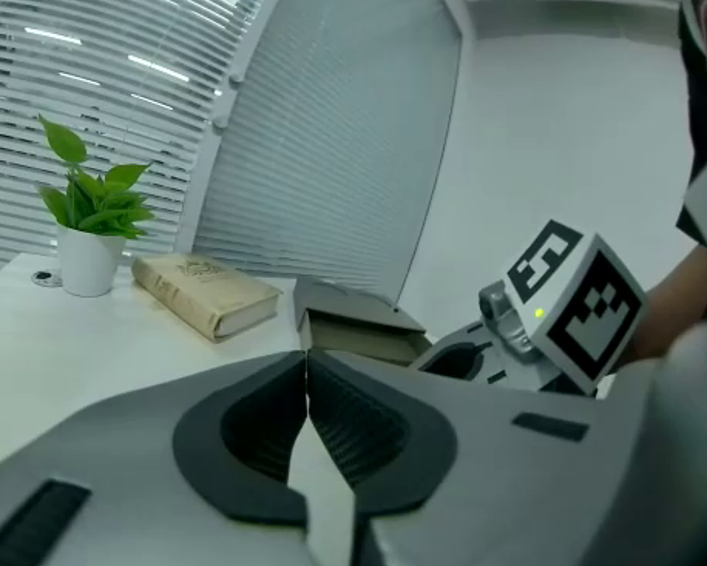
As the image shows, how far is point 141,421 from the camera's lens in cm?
4.4

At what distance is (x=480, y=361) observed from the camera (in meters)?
0.16

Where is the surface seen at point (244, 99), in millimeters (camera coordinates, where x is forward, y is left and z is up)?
(368, 224, 396)

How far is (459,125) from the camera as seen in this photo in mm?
1095

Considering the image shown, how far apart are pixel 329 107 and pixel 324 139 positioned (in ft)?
0.32

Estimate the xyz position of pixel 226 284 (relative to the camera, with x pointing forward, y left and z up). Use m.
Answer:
(0.334, 0.200, -0.007)

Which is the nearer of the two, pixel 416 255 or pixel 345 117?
pixel 345 117

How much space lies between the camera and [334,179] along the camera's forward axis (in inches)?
25.73

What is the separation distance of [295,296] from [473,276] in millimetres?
984

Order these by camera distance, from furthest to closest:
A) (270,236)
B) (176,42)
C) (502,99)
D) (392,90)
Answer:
(502,99) > (392,90) > (270,236) > (176,42)

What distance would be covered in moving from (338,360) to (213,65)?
55.5cm

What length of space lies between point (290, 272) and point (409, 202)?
0.67 m

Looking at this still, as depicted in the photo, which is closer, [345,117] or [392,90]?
[345,117]

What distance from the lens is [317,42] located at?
0.42 metres

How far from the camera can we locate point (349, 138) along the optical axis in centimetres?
63.3

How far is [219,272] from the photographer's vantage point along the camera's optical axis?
0.37 meters

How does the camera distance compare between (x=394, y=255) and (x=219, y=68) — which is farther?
(x=394, y=255)

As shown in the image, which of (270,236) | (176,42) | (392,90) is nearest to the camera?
(176,42)

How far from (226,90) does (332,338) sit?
0.52 m

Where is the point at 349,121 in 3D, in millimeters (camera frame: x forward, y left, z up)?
(606, -5, 490)

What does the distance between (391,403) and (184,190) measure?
49.4cm

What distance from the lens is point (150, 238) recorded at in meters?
0.34

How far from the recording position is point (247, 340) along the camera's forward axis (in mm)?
300
